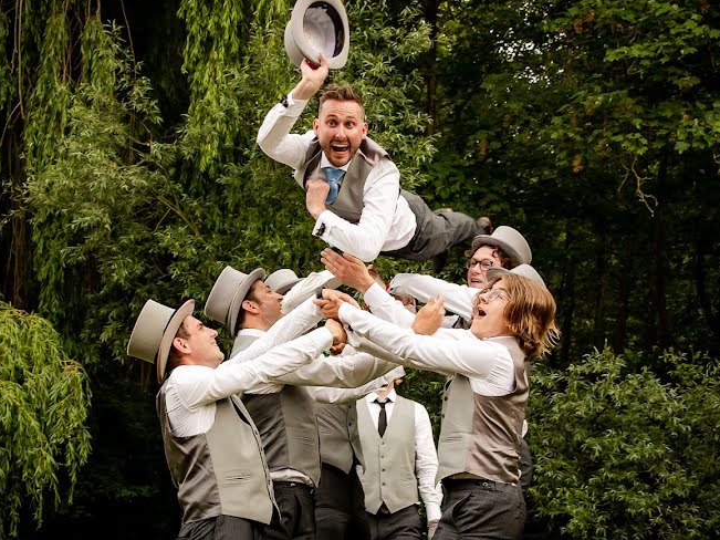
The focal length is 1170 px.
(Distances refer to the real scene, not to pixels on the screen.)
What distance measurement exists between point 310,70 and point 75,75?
641 centimetres

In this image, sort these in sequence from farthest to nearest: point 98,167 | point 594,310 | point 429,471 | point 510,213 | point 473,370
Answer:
point 594,310 → point 510,213 → point 98,167 → point 429,471 → point 473,370

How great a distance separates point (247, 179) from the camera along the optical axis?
9.80 m

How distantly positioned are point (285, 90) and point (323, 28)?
4535mm

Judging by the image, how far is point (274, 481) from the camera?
580cm

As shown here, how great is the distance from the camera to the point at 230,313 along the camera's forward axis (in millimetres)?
6131

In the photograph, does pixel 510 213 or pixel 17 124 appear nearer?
pixel 17 124

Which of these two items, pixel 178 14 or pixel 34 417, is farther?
pixel 178 14

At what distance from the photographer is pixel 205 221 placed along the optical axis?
10.1m

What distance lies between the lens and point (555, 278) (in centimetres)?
1853

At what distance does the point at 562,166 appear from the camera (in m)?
12.6

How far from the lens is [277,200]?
9.57 m

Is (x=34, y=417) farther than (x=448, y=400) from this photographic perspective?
Yes

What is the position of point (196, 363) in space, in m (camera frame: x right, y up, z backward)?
(-0.74, -0.42, -5.26)

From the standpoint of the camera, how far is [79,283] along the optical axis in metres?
10.4

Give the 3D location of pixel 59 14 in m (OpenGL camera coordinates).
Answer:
(-2.65, 2.25, -10.31)

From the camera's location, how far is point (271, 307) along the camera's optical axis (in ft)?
20.3

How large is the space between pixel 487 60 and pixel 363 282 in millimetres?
9656

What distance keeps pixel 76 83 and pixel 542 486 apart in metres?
5.38

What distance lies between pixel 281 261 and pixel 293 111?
4.38 m

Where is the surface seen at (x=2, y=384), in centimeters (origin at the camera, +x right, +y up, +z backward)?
(-245, -79, -802)

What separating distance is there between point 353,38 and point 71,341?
11.8ft

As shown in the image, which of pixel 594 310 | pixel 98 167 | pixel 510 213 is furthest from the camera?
pixel 594 310
